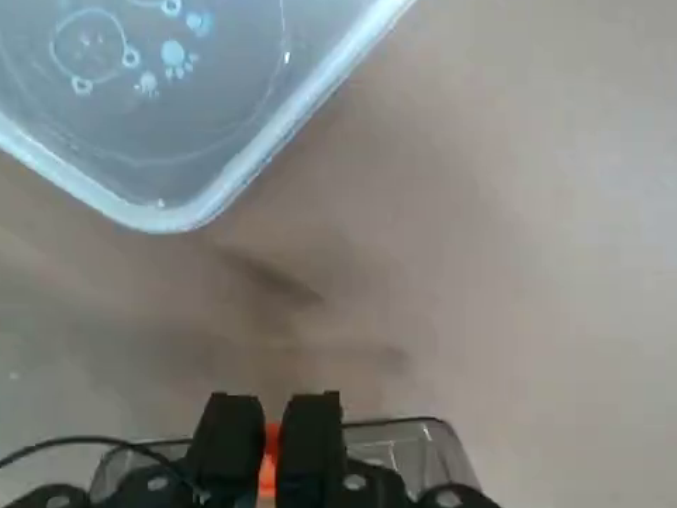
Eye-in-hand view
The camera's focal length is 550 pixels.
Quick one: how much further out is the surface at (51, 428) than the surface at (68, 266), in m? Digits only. 0.04
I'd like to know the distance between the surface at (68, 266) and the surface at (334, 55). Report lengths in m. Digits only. 0.13
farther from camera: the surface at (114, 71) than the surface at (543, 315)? no
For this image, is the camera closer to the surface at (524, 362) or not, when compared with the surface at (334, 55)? no
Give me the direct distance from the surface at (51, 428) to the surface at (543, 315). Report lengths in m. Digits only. 0.23
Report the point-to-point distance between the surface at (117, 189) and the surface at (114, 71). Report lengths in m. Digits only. 0.04
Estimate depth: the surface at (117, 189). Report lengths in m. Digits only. 0.19
